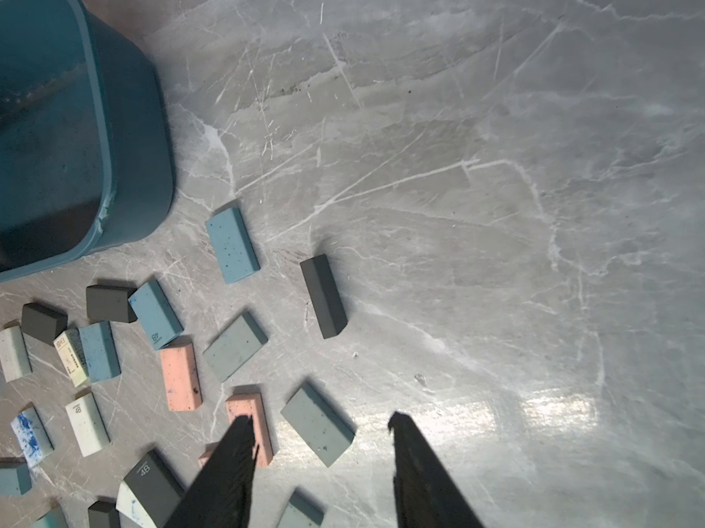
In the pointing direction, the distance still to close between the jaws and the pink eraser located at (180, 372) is 0.122m.
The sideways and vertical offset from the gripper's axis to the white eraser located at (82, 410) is 0.206m to the left and 0.161m down.
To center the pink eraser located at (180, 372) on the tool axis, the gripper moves 0.108m to the left and 0.107m down.
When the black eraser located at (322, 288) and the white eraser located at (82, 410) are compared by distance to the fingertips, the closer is the black eraser.
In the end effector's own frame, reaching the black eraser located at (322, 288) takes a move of 0.002m to the left, 0.026m down and 0.106m forward.
